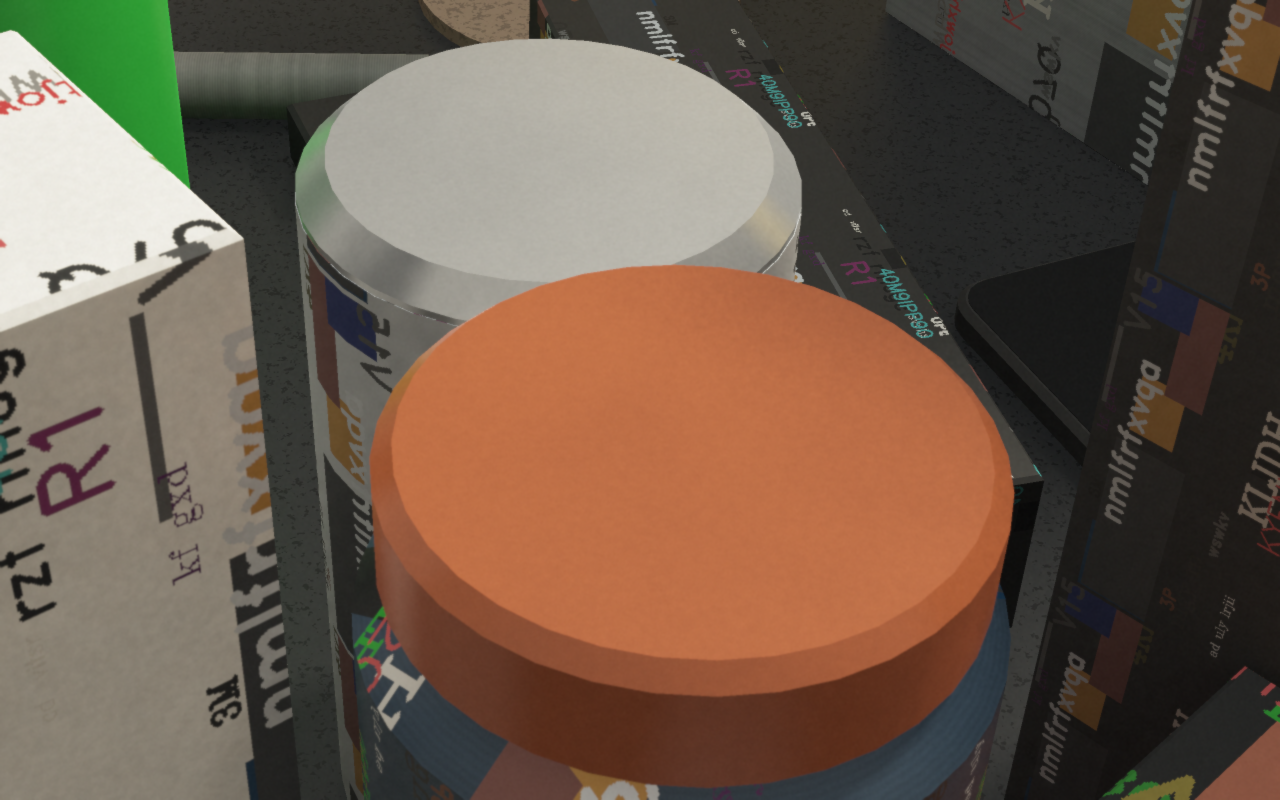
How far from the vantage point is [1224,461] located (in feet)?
0.83

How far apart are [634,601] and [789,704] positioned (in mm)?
15

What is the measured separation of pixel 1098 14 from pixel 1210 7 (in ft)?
0.86

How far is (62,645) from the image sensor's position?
157 mm

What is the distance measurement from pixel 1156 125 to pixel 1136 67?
14mm

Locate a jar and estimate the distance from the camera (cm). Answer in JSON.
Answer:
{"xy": [681, 553], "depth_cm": 16.9}

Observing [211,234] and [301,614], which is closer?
[211,234]

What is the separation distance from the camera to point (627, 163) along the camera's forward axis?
0.858 feet

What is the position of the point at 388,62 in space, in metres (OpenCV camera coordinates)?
(-0.060, -0.081, 0.487)

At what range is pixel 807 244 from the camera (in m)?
0.40

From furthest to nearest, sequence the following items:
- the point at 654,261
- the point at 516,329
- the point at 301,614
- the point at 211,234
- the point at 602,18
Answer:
the point at 602,18 > the point at 301,614 > the point at 654,261 > the point at 516,329 > the point at 211,234

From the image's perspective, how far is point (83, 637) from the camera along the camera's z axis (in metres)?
0.16

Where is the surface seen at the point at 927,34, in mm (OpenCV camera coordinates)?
(76, -96, 536)

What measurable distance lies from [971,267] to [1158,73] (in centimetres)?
6.6

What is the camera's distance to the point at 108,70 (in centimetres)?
35.4

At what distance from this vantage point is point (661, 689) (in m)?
0.16

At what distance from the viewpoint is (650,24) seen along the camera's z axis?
0.46m

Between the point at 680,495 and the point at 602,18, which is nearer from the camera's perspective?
the point at 680,495
